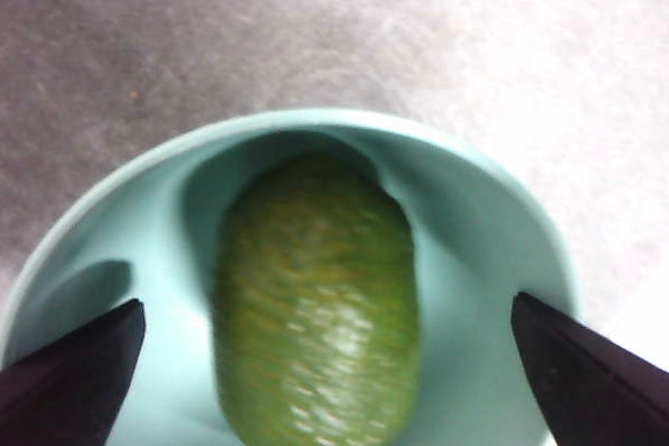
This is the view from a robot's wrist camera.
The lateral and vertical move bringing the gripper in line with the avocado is 4mm left and 9mm up.
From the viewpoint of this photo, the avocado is 111mm away.
